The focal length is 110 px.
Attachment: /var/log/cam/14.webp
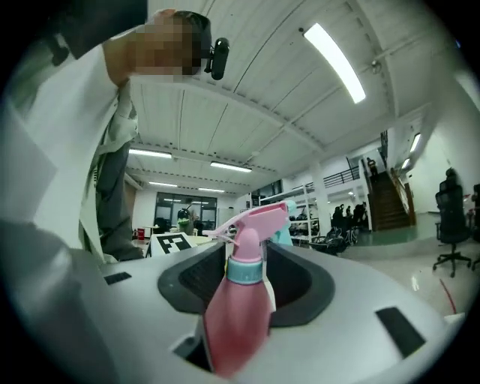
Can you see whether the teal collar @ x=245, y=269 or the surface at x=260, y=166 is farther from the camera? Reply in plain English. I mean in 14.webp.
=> I'd go with the surface at x=260, y=166.
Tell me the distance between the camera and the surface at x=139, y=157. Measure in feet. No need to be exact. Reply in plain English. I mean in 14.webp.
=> Maybe 9ft.
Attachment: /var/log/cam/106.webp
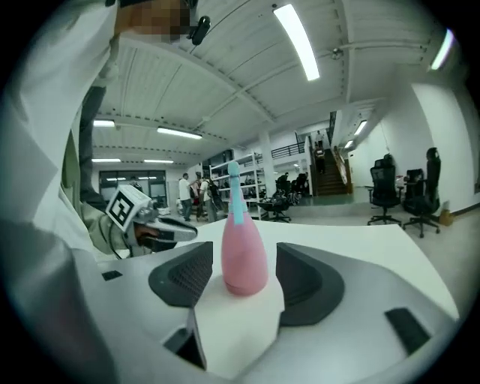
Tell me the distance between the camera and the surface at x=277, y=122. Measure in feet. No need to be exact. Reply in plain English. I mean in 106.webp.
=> It's roughly 9ft from the lens.
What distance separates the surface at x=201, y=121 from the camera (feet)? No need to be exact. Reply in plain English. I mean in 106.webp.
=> Its depth is about 8ft.
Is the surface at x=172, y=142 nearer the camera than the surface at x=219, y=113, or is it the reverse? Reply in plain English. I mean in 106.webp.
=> Pretty sure it's the surface at x=219, y=113.
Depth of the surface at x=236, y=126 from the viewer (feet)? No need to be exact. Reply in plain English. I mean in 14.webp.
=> The depth is 7ft.
